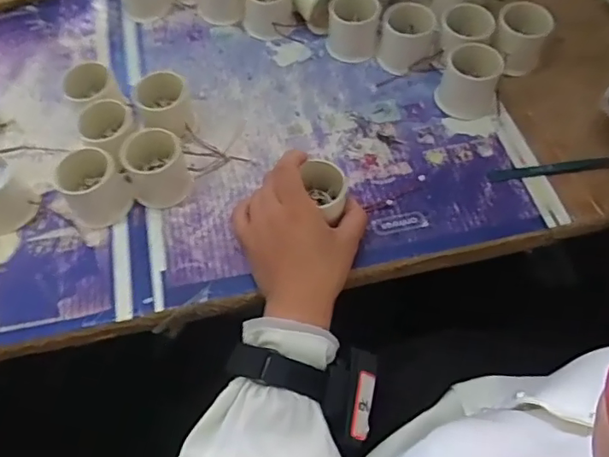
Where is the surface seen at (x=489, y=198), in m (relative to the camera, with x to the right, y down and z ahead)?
(0.168, -0.027, 0.506)

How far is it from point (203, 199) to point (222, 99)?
0.13 metres

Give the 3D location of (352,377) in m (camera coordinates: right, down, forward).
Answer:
(0.035, 0.111, 0.411)

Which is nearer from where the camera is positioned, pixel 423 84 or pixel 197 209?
pixel 197 209

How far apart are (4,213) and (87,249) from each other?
0.287ft

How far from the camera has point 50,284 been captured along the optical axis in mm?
468

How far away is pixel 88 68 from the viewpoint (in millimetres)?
536

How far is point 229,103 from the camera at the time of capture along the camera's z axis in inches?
22.69

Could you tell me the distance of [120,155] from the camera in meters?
0.49

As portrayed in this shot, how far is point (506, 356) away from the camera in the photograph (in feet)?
1.54

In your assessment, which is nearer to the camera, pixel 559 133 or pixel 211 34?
pixel 559 133

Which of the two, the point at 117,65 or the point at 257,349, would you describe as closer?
the point at 257,349

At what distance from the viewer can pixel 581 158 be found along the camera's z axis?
1.713 ft

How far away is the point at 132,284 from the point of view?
468 millimetres

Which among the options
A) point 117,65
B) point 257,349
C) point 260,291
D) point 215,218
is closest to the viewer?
point 257,349

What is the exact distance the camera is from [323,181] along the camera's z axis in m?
0.48

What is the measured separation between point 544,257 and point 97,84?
460mm

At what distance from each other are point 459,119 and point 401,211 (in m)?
0.13

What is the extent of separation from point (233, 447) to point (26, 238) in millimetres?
280

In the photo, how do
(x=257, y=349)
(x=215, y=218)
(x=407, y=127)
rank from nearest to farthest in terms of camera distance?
(x=257, y=349)
(x=215, y=218)
(x=407, y=127)

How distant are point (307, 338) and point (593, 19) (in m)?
0.50

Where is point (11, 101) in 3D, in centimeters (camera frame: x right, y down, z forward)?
(-30.9, -13.4, 57.8)

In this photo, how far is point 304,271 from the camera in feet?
1.45
